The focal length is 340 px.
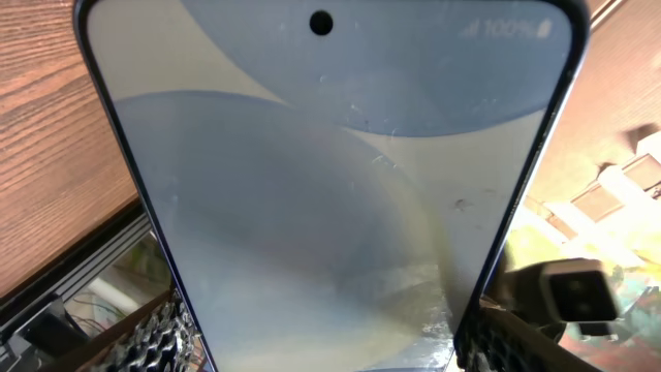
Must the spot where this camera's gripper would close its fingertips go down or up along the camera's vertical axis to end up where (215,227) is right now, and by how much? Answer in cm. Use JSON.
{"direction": "up", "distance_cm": 2.5}

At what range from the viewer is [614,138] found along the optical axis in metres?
0.79

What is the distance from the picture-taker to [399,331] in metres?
0.09

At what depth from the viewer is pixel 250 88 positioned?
5.7 cm

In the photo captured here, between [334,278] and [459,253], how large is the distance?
3.0cm

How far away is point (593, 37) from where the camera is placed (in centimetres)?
69.1

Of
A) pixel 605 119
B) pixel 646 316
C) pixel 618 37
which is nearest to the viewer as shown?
pixel 618 37

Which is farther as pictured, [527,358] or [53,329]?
[53,329]

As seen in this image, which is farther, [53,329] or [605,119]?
[605,119]

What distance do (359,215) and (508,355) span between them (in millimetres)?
43

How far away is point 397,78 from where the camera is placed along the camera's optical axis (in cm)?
5.5

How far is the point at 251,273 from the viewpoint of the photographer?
0.270 ft

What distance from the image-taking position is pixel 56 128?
21.6cm

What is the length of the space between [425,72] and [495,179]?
1.02 inches

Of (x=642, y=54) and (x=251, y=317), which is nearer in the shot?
(x=251, y=317)

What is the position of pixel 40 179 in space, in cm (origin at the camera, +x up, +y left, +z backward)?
(0.5, 20.2, -23.1)

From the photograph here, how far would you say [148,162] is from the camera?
66 mm

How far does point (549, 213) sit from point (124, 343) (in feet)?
3.67

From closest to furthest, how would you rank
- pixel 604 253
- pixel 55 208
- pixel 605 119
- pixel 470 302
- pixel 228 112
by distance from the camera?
1. pixel 228 112
2. pixel 470 302
3. pixel 55 208
4. pixel 605 119
5. pixel 604 253

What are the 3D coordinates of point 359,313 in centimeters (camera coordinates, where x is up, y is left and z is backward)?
(-3.4, -0.8, -8.9)

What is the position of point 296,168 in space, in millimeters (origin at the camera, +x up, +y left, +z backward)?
(3, 7, -66)

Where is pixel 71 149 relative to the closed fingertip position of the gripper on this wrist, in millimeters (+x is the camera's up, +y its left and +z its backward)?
(61, 186, -144)

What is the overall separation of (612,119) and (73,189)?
1.00 meters

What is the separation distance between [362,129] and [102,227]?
0.38m

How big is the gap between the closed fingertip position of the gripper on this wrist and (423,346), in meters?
0.03

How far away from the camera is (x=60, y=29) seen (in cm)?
17.9

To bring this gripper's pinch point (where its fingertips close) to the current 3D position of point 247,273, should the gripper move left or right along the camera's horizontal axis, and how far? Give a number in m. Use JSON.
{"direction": "left", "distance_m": 0.020}
